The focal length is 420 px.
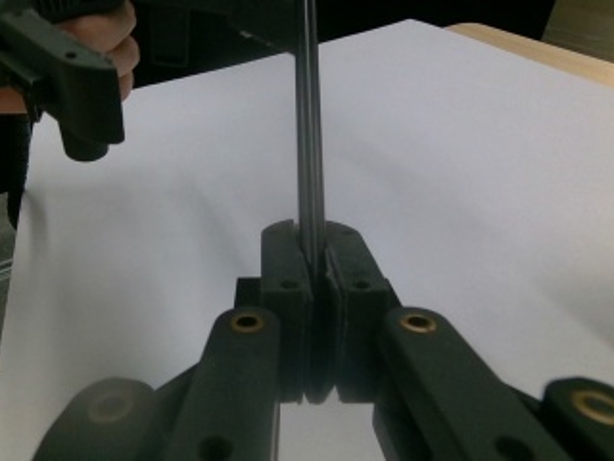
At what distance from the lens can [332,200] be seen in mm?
295

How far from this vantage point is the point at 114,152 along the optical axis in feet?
1.206

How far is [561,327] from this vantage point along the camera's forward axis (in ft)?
0.687

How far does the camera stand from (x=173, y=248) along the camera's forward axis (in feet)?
0.880

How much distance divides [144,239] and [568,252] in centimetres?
25.9

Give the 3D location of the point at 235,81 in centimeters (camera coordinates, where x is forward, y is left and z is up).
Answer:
(46.4, 8.2, 16.8)

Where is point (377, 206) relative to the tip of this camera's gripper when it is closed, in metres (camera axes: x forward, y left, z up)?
(0.174, -0.048, 0.024)

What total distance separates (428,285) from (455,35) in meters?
0.400

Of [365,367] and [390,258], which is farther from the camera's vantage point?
[390,258]

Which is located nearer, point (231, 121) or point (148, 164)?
point (148, 164)

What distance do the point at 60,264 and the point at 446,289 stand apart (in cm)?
24.0

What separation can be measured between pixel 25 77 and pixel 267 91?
1.133 feet

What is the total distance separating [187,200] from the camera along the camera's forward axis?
0.307 meters

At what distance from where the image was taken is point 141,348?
212mm

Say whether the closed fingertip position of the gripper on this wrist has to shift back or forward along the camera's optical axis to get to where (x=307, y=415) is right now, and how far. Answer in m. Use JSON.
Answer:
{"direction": "forward", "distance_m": 0.070}

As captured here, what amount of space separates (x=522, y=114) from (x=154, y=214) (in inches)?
12.17

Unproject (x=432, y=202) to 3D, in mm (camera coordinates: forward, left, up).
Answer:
(284, -82, 19)

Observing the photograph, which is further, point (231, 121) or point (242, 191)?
point (231, 121)

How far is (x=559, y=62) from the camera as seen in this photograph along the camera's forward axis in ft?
1.573

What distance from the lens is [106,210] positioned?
30.3 cm

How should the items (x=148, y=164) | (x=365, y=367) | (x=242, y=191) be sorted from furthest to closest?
(x=148, y=164)
(x=242, y=191)
(x=365, y=367)

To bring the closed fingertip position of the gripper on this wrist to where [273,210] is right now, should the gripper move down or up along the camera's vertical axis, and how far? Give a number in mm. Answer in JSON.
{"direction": "up", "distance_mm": 22}

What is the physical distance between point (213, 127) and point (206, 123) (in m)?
0.012

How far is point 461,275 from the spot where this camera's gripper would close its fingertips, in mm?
151

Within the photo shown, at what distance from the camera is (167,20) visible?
183 mm

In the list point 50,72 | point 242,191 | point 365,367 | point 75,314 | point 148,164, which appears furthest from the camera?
point 148,164

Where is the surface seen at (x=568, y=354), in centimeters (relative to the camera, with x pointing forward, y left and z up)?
(19.9, -11.8, -5.6)
